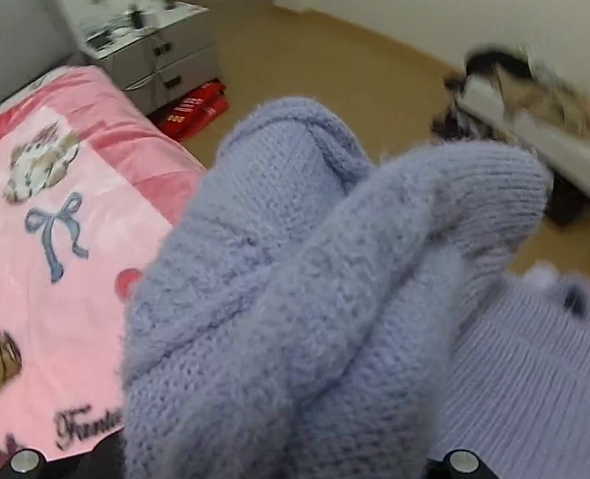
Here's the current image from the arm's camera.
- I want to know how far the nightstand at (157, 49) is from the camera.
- 1.200 m
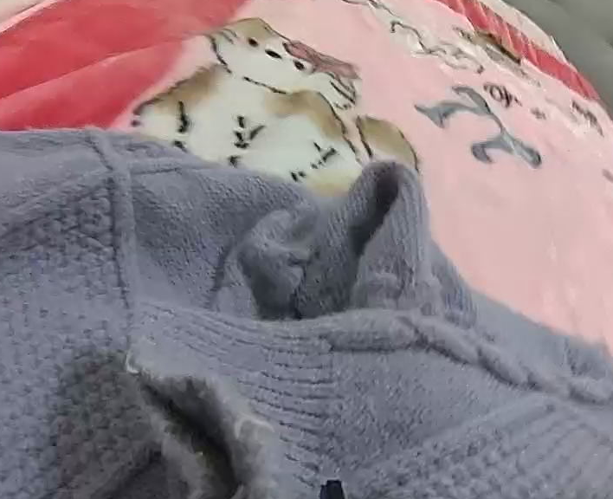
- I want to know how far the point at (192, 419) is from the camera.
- 0.108 m
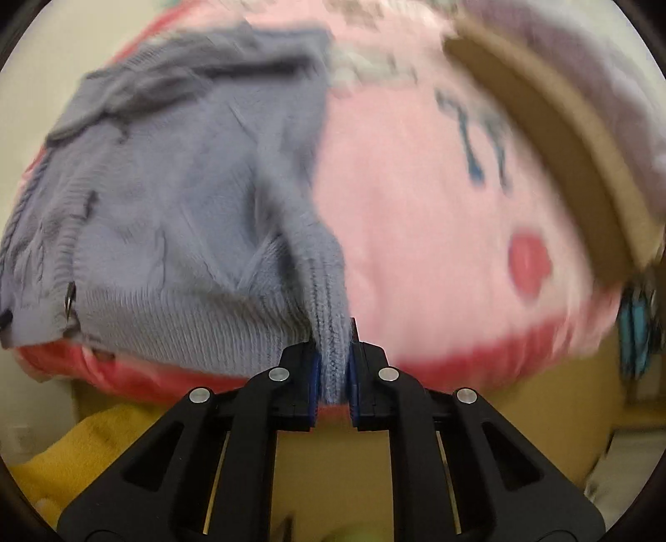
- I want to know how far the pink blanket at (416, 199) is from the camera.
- 0.223 m
